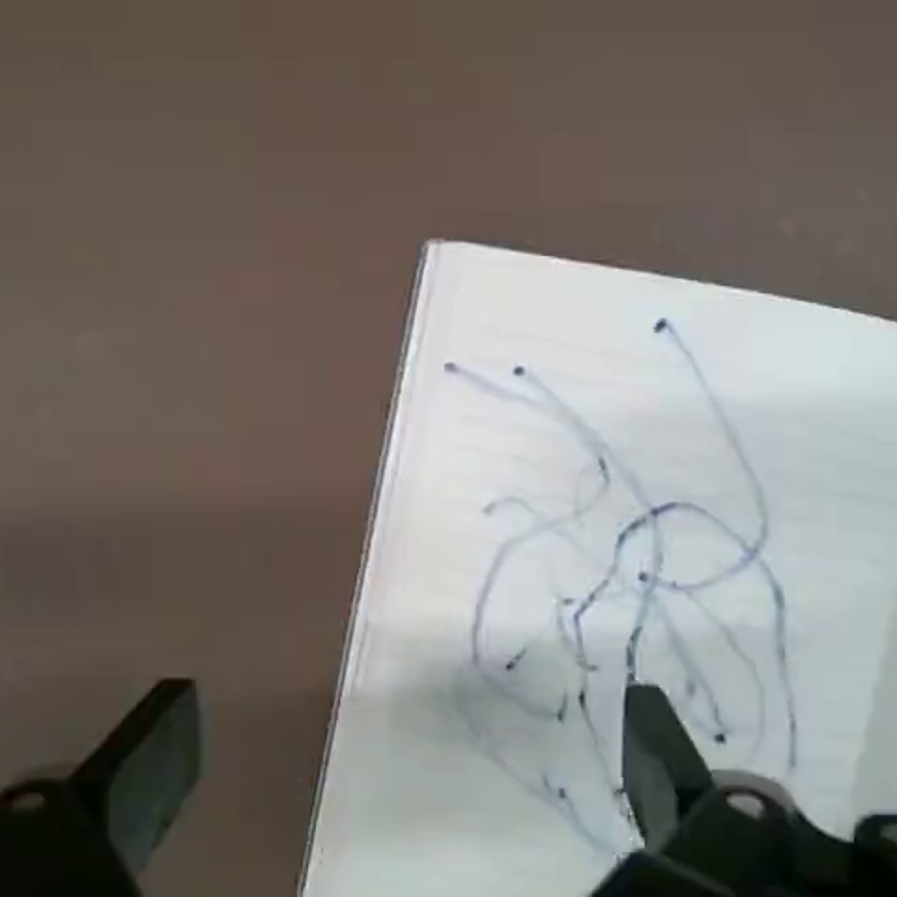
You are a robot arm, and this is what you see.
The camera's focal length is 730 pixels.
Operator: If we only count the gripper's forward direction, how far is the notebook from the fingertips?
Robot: 4.5 cm.
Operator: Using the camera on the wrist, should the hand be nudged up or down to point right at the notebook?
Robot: Up.
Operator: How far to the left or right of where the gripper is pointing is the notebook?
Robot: Right: 9.1 cm.
